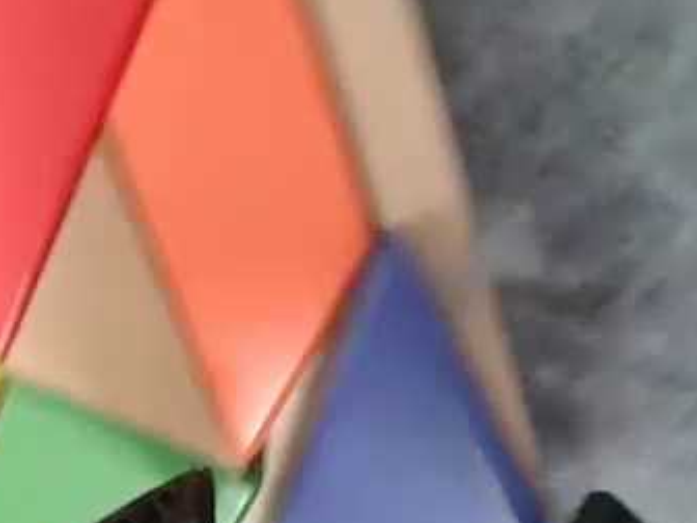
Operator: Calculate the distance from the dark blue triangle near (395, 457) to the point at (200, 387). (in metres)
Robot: 0.027 metres
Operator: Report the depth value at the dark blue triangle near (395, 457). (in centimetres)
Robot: 12.0 centimetres
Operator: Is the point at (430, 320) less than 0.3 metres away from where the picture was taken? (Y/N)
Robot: Y
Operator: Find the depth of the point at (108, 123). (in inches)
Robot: 4.4 inches
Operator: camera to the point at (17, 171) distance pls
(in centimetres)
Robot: 11.3 centimetres
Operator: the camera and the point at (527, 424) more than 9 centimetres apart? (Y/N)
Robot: Y
